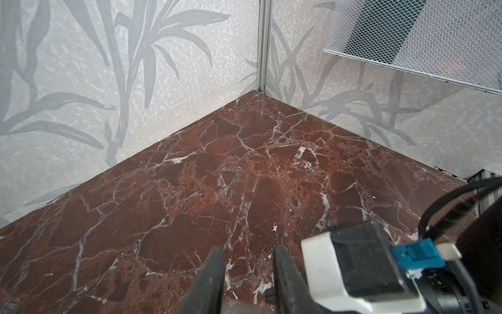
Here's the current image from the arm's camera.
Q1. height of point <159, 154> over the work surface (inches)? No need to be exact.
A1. Relative to the work surface, the height of point <159, 154> is 0 in.

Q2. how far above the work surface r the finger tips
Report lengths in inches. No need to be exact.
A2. The tool tip's height over the work surface is 9 in.

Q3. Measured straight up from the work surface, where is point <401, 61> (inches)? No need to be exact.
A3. Relative to the work surface, the height of point <401, 61> is 8 in.

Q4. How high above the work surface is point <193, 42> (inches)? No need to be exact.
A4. Measured up from the work surface, point <193, 42> is at 8 in.

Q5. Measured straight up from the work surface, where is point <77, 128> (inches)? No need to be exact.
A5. Point <77, 128> is 4 in above the work surface.

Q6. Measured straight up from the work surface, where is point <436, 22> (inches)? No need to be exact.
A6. Relative to the work surface, the height of point <436, 22> is 11 in.

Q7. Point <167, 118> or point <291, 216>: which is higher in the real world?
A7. Of point <167, 118> and point <291, 216>, point <167, 118> is higher.

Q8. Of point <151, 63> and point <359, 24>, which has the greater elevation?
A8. The one that's higher is point <359, 24>.

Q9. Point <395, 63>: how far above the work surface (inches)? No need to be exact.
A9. Measured up from the work surface, point <395, 63> is at 8 in.

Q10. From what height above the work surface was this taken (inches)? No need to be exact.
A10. The camera is 13 in above the work surface.

